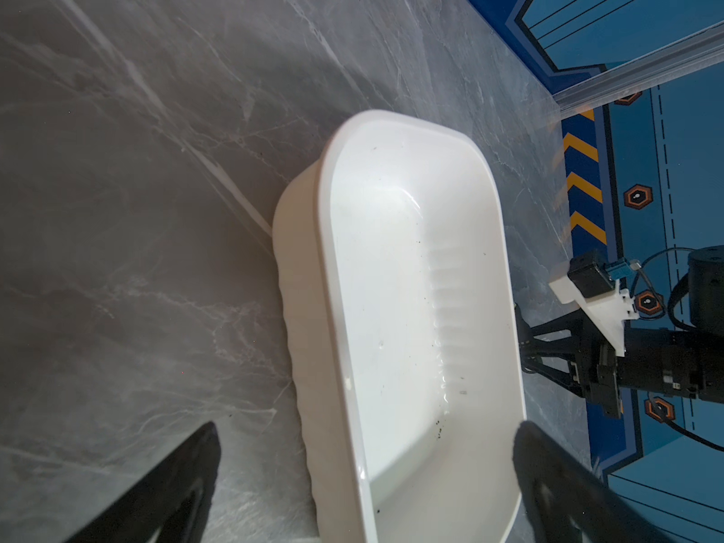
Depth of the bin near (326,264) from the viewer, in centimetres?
12.0 cm

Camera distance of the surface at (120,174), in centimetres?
12.8 cm

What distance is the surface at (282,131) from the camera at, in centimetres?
17.8 cm

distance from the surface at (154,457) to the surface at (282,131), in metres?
0.160 m

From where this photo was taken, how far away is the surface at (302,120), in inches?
7.4 in

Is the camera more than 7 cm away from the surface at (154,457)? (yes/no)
yes

